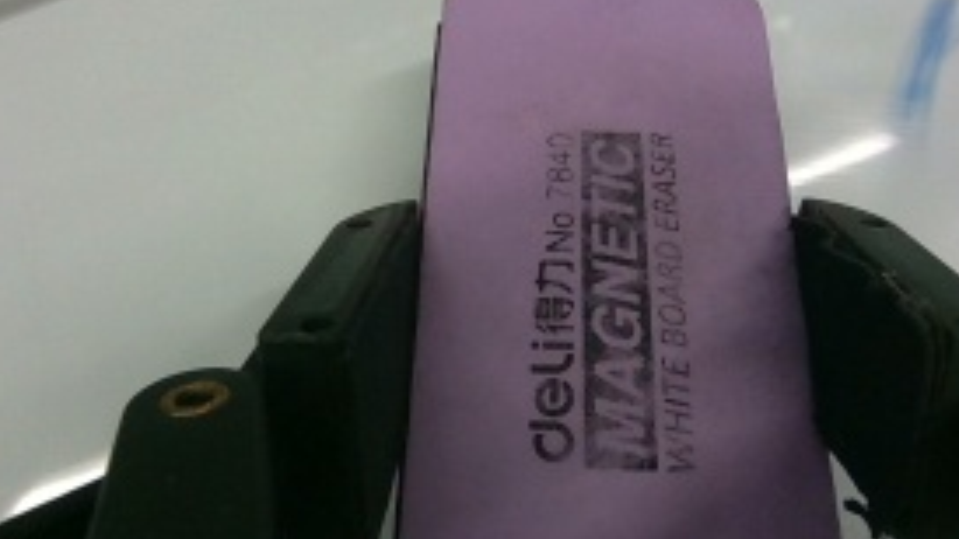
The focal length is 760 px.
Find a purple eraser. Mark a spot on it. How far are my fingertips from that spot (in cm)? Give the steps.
Where the fingertips would meet: pixel (600, 285), depth ≈ 11.4 cm
Purple eraser: pixel (621, 526), depth ≈ 7.7 cm
Forward = object depth - fingertip depth = 7.7 - 11.4 = -3.7 cm
Right of the fingertips ≈ -0.1 cm
Down from the fingertips ≈ 2.2 cm
Total distance = √(forward² + right² + down²) = √((-3.7)² + (-0.1)² + 2.2²) = 4.3 cm
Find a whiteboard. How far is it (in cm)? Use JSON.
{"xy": [141, 92], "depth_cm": 15.5}
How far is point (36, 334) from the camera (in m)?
0.133
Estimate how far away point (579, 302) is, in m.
0.087
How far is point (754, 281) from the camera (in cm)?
8.9
